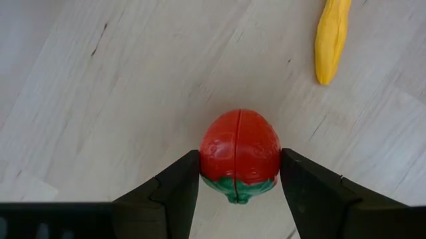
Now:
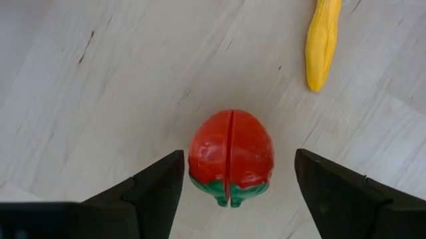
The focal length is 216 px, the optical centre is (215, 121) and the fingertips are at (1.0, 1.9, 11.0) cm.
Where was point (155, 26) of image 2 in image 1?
[167, 18]
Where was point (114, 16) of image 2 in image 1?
[127, 8]
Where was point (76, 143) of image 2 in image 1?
[89, 136]
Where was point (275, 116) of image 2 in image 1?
[284, 109]
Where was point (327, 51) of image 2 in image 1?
[337, 44]
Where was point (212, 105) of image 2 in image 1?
[222, 98]
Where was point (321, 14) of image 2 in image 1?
[332, 6]
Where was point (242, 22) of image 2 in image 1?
[253, 15]
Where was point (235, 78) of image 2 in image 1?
[245, 69]
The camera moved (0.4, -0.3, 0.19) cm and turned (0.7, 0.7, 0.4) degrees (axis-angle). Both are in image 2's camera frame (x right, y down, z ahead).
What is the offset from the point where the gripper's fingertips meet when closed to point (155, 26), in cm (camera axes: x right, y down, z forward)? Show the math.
In image 1: (167, 18)
Lens distortion: small
Corrected for the turn = (167, 18) rotated by (-0.7, -0.7, -0.4) degrees = (164, 21)
Disparity in x = 164 - 155 = 9 px, too small to triangulate
Depth by eye ~ 11.7 cm
Right of the camera = (x - centre x) * depth / focal length = (155 - 215) * 11.7 / 216 = -3.2 cm
Down from the camera = (y - centre y) * depth / focal length = (26 - 121) * 11.7 / 216 = -5.1 cm
From the fingertips = (right, down, depth) - fingertips = (-3.2, -5.1, 11.7) - (1.0, 1.9, 11.0) = (-4.2, -7.0, 0.7) cm
Is that point where the fingertips would close? no
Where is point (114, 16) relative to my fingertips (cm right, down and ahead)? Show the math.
In image 1: (127, 8)
Lens distortion: small, but the shift is too small to rely on once the turn is undone
Depth by eye ~ 11.5 cm
Right of the camera = (x - centre x) * depth / focal length = (114 - 215) * 11.5 / 216 = -5.4 cm
Down from the camera = (y - centre y) * depth / focal length = (16 - 121) * 11.5 / 216 = -5.6 cm
From the fingertips = (right, down, depth) - fingertips = (-5.4, -5.6, 11.5) - (1.0, 1.9, 11.0) = (-6.4, -7.5, 0.5) cm
Is that point where the fingertips would close? no
